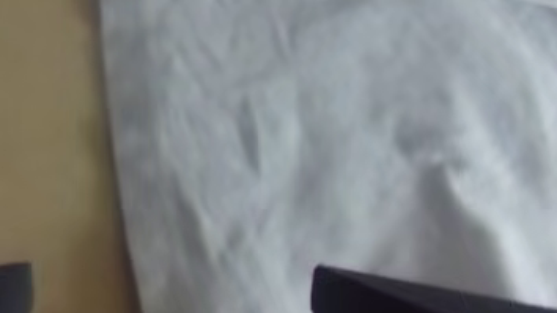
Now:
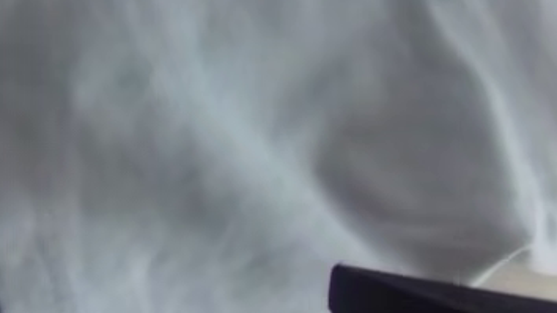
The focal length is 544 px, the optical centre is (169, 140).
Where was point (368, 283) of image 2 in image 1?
on the gripper
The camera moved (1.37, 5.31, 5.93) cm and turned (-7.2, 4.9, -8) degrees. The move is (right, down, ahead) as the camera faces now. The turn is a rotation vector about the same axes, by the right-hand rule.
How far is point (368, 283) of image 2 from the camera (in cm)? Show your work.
Same point in image 1: it moves with the camera, so can't triangulate
Estimated depth ~ 8.9 cm
